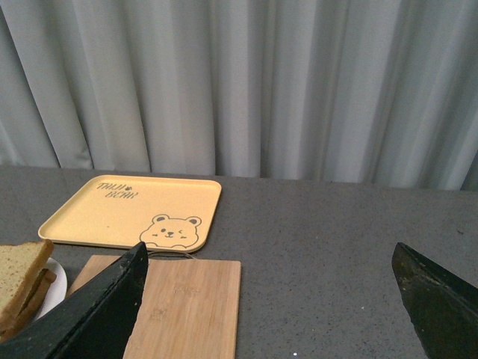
<question>how far is the plate near (x=57, y=283) in front of gripper along the direction its pointing
Answer in millimetres.</question>
<answer>210 mm</answer>
<question>sideways offset the plate near (x=57, y=283) vs gripper
Answer in millimetres.</question>
<answer>263 mm left</answer>
<question>Please tell me how far I should go up or down in the gripper frame to center on the plate near (x=57, y=283). Answer in millimetres.</question>
<answer>258 mm down</answer>
